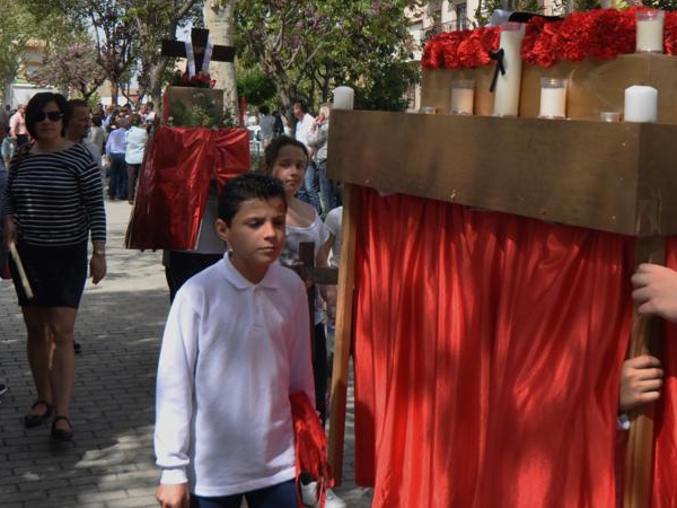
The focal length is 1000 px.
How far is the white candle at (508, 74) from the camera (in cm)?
302.9
